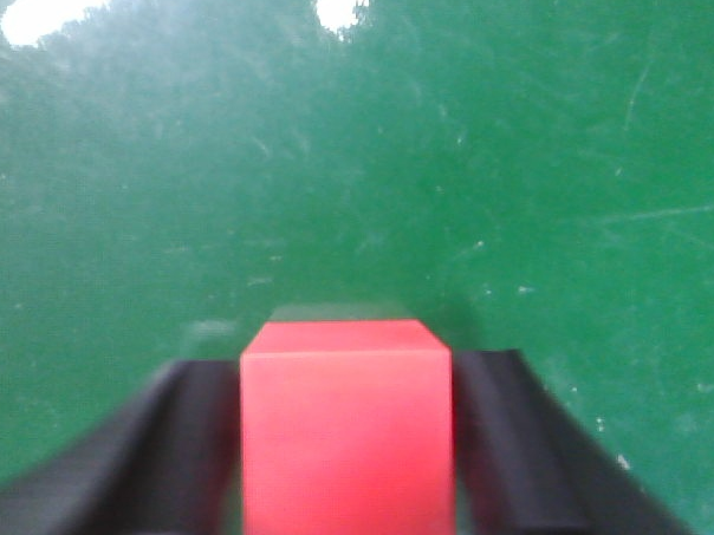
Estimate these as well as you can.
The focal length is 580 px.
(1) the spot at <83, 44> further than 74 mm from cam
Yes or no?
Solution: yes
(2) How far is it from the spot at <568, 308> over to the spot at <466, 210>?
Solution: about 33 mm
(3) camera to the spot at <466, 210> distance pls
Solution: about 137 mm
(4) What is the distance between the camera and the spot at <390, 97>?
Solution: about 135 mm
